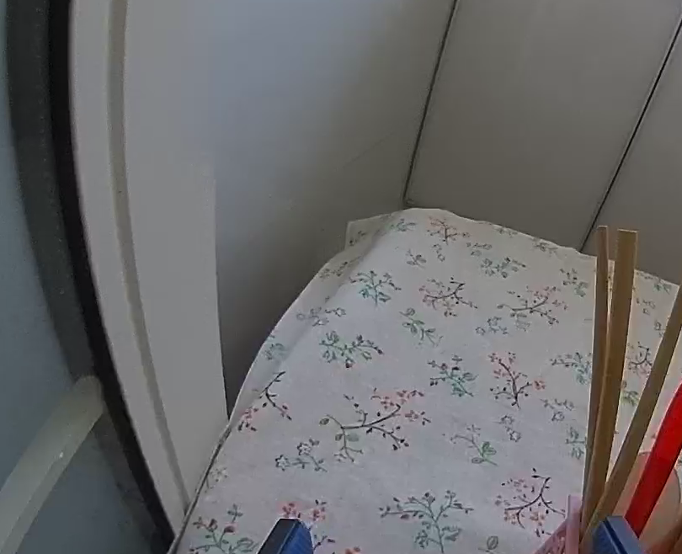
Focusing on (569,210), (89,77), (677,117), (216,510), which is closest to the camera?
(89,77)

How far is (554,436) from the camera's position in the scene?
1.168ft

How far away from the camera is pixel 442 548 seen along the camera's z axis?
27.2 cm

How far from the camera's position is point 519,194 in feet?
3.383

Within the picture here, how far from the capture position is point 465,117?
39.51 inches

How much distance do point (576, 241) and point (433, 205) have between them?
32.0cm

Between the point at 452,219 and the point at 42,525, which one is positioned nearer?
the point at 42,525

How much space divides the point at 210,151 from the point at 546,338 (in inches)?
13.97

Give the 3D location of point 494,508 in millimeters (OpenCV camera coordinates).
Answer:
(97, 148, 299)

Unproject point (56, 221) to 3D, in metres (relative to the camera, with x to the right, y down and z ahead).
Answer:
(-0.092, -0.022, 0.150)

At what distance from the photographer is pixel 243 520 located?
0.269 metres

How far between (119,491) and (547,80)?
0.957 m

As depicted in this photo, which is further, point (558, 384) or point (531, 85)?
point (531, 85)

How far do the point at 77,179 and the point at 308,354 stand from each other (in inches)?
9.87

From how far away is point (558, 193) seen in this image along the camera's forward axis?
99.0cm

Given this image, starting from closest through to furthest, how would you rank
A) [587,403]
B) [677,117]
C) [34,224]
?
[34,224], [587,403], [677,117]

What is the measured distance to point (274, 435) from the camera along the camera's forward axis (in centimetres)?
31.6

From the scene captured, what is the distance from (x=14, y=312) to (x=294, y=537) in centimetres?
12.6

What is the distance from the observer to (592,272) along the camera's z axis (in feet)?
1.798

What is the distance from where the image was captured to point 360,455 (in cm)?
32.5

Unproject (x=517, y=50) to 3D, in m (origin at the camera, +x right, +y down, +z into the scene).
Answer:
(0.305, -0.448, 0.890)

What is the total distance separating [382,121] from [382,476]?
64.5cm
